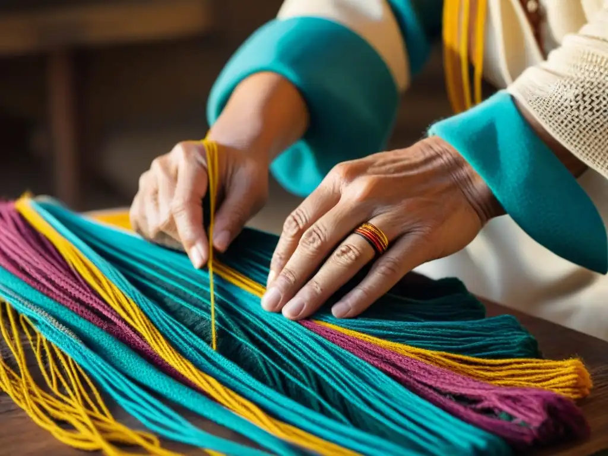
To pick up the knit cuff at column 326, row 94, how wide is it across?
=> About 134 millimetres across.
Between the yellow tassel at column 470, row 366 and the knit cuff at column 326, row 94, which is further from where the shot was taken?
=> The farther one is the knit cuff.
